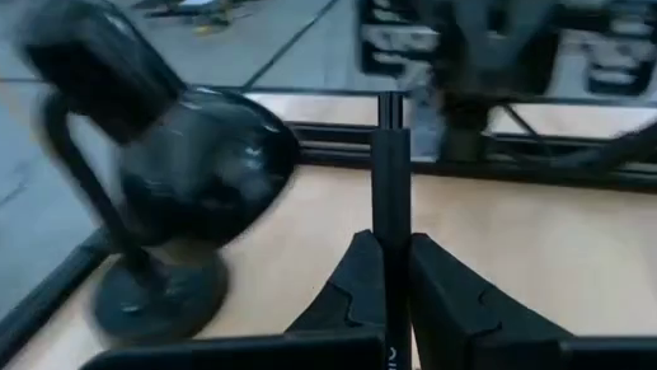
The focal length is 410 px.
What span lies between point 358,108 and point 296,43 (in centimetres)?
267.3

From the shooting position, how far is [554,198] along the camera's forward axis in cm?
41.7

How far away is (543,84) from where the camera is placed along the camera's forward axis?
0.226 m

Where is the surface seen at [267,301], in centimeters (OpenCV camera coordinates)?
(-5.5, 10.7, 38.5)

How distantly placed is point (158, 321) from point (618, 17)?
1.295 ft

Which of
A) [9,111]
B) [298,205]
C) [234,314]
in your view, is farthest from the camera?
[9,111]

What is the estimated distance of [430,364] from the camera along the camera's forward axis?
79mm

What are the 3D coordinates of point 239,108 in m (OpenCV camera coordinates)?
(-0.053, -0.046, 0.251)

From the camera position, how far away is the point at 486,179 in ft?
1.504

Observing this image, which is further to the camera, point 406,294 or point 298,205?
point 298,205

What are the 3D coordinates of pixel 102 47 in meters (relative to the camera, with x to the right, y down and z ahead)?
(-0.115, -0.070, 0.215)

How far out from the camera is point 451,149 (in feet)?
1.516

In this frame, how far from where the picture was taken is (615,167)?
0.401 meters

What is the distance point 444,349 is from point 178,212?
0.725 feet

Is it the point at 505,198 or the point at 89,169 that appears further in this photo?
the point at 505,198

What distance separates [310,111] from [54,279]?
1.232 feet

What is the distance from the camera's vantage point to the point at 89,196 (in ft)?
1.157

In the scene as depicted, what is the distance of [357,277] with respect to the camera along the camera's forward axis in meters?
0.079

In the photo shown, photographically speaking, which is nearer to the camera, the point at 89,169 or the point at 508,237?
the point at 89,169

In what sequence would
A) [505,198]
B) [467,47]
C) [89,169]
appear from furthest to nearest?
[505,198] > [89,169] > [467,47]

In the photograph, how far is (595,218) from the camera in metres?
0.388

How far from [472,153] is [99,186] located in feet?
1.207

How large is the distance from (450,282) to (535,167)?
16.33 inches
